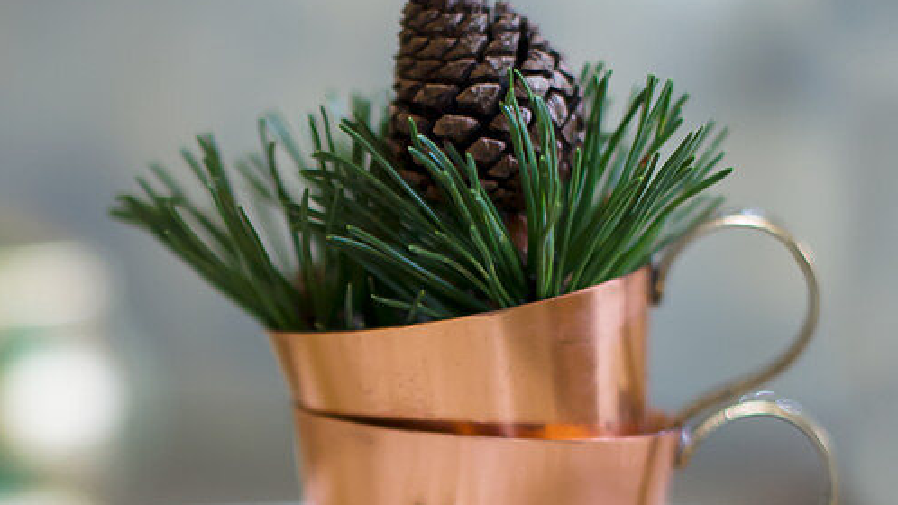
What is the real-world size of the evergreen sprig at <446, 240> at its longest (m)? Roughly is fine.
0.10m.
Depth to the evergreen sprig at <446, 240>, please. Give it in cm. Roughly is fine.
46cm.
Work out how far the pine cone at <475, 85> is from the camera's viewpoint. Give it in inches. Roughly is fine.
18in.
